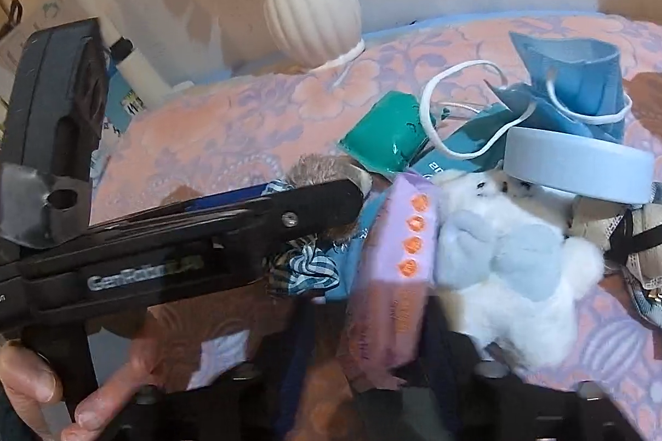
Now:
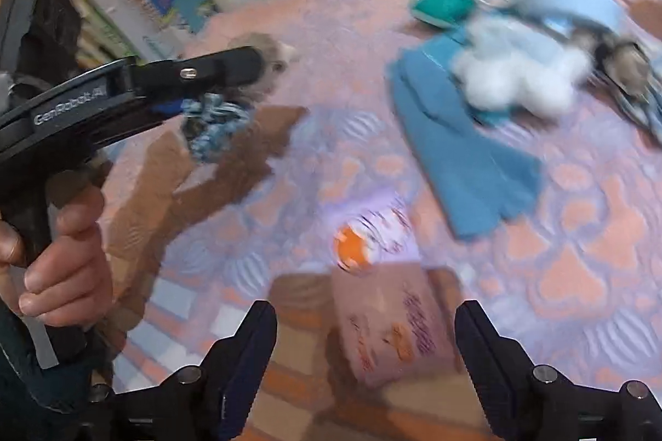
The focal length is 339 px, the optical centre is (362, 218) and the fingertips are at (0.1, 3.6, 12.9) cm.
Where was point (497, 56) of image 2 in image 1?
[470, 289]
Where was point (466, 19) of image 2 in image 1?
[422, 164]
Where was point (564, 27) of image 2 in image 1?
[569, 199]
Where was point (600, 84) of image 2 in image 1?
[612, 273]
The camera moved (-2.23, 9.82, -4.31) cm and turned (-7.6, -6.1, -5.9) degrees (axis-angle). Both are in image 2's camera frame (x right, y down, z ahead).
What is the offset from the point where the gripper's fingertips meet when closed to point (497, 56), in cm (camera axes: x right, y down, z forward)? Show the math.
Match in image 1: (470, 289)
Lens distortion: too large to triangulate
Depth by eye ≈ 15.4 cm
Right of the camera ≈ 7.1 cm
Down from the camera ≈ -8.5 cm
Offset = (right, down, depth) - fingertips = (7.1, -8.5, 15.4) - (0.1, 3.6, 12.9) = (7.0, -12.1, 2.5) cm
Between the fingers? no
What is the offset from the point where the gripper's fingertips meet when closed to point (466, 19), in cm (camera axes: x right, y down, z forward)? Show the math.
Match in image 1: (422, 164)
Lens distortion: too large to triangulate
Depth by eye ≈ 21.9 cm
Right of the camera ≈ 8.0 cm
Down from the camera ≈ -15.2 cm
Offset = (right, down, depth) - fingertips = (8.0, -15.2, 21.9) - (0.1, 3.6, 12.9) = (7.9, -18.8, 9.0) cm
Between the fingers? no
